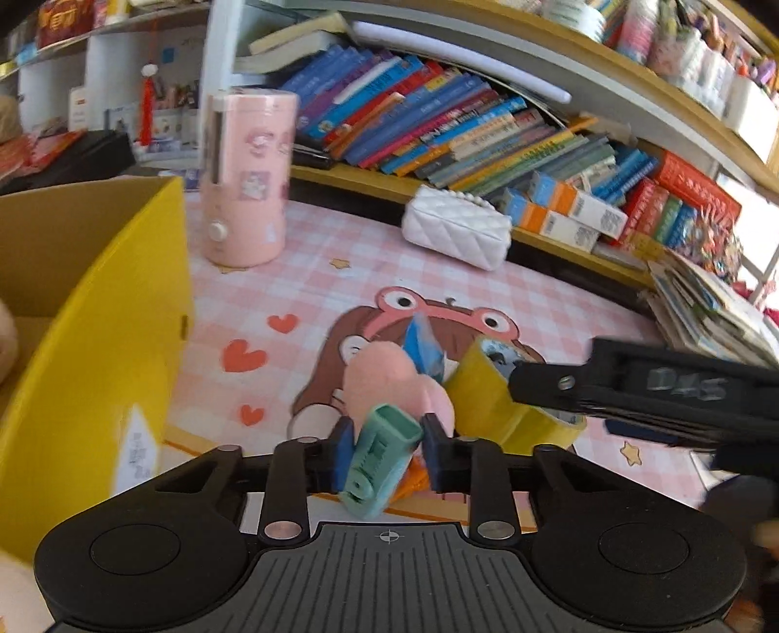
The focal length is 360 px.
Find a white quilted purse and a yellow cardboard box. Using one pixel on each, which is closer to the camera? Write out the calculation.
White quilted purse: at (455, 229), depth: about 37.5 cm
Yellow cardboard box: at (98, 312), depth: about 10.2 cm
Comparison: 10.2 < 37.5
Answer: yellow cardboard box
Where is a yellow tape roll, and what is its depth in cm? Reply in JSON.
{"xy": [492, 404], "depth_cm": 18.8}
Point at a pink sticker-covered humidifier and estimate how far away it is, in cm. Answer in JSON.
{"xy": [246, 180], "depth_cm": 26.0}
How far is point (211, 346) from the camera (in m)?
0.24
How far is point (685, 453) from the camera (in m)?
0.25
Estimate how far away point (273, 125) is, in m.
0.24
